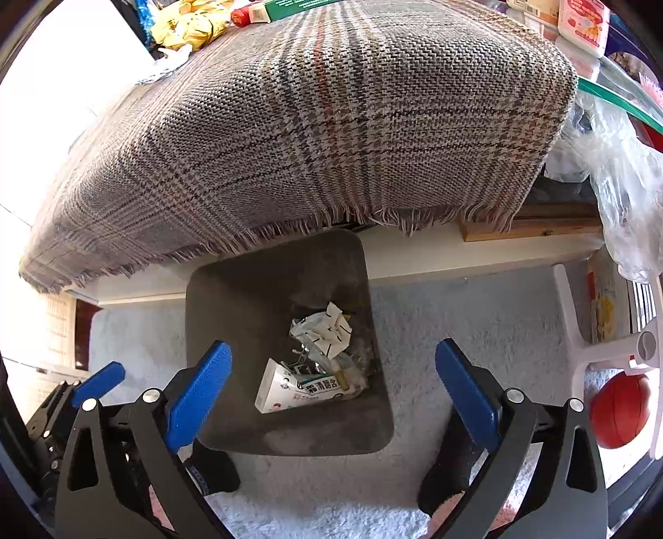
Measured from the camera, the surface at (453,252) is 15 inches away.
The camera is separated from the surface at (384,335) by 16 inches.
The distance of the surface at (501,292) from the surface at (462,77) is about 16 inches.
